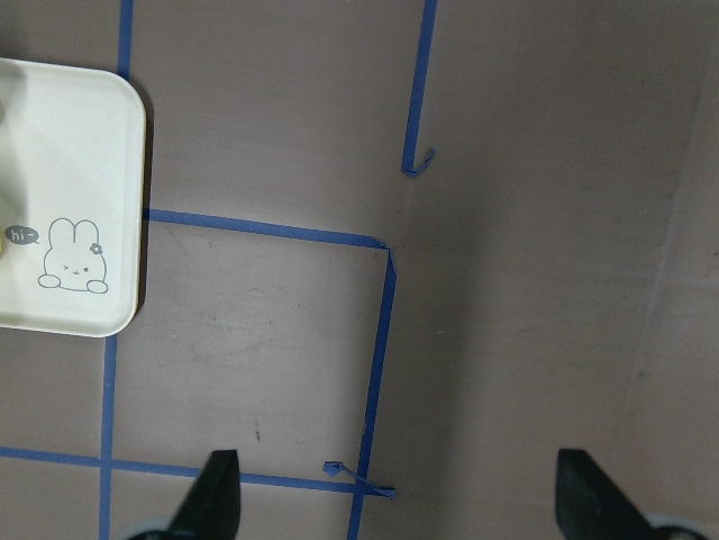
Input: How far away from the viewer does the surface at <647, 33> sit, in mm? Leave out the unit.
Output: 427
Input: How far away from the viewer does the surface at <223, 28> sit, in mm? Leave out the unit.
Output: 418
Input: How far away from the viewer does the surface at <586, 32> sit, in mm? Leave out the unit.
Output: 425
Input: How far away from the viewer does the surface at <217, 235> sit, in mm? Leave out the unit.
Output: 450
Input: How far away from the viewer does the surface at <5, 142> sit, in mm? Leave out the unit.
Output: 429
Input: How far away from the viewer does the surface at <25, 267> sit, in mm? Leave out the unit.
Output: 450
